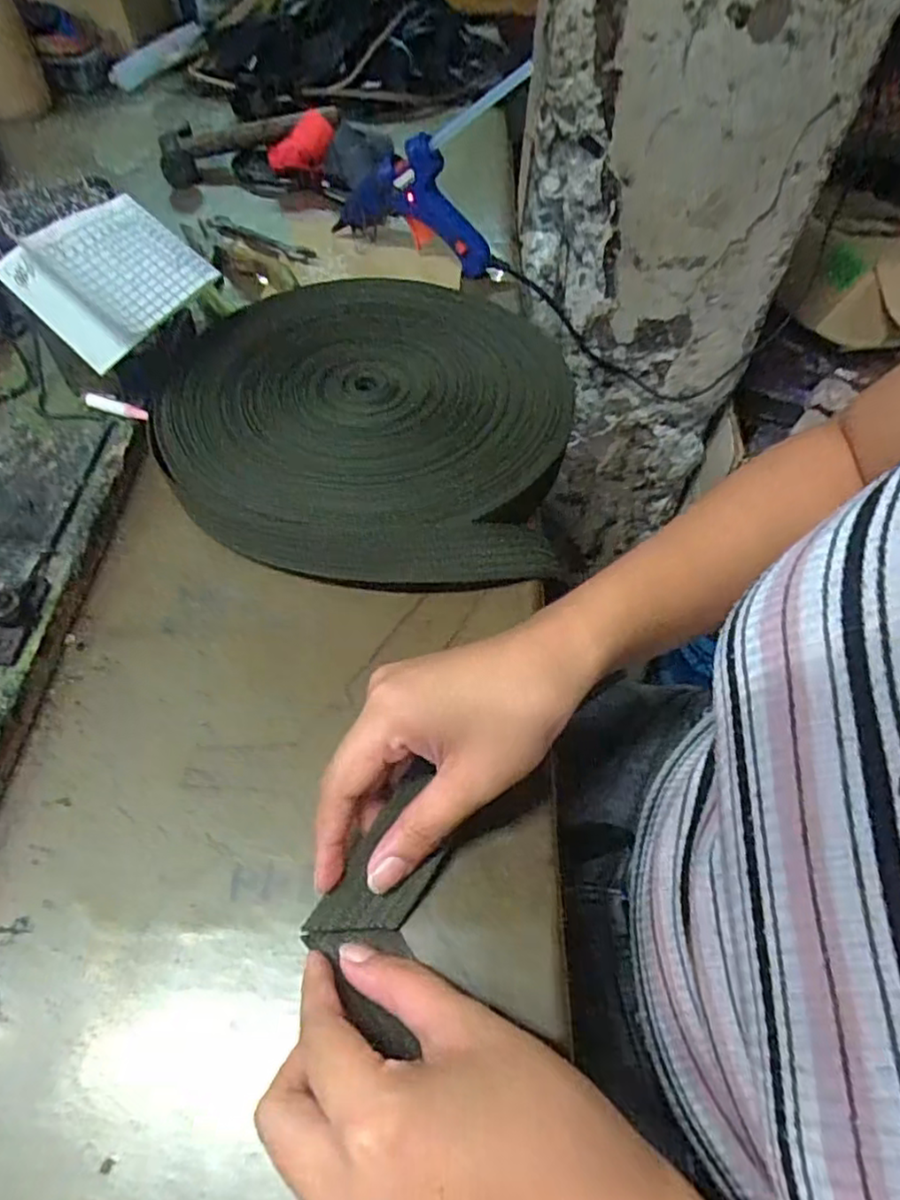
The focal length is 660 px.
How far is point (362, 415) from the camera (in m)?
0.40
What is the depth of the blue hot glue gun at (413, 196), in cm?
55.4
